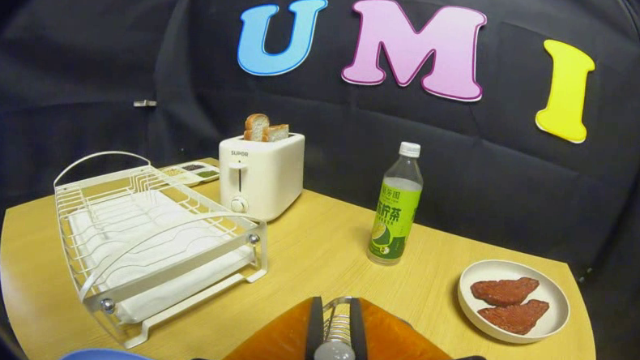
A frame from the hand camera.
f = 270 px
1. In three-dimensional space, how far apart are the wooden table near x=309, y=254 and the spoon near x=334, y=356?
34.8 cm
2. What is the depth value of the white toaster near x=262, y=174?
45.2 cm
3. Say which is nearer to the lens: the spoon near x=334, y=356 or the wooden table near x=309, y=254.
the spoon
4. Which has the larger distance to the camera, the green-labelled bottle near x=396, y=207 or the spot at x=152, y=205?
the spot at x=152, y=205
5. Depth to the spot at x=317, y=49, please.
63.8 cm
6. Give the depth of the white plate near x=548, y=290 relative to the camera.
27.0 cm
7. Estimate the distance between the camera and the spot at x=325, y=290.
32.5 cm
